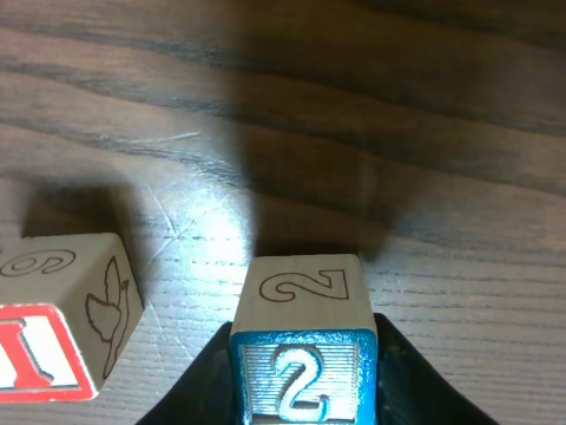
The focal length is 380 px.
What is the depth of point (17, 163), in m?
0.097
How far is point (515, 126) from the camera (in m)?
0.090
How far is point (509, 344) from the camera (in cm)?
11.9
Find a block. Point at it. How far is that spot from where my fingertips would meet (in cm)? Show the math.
Where the fingertips would meet: pixel (293, 351), depth ~ 9.5 cm
Block: pixel (304, 328), depth ~ 7.9 cm
Ahead = object depth - fingertip depth = 7.9 - 9.5 = -1.6 cm
Right of the fingertips ~ 0.2 cm
Down from the fingertips ~ -1.1 cm
Straight-line distance = sqrt(ahead**2 + right**2 + down**2) = sqrt((-1.6)**2 + 0.2**2 + (-1.1)**2) = 2.0 cm
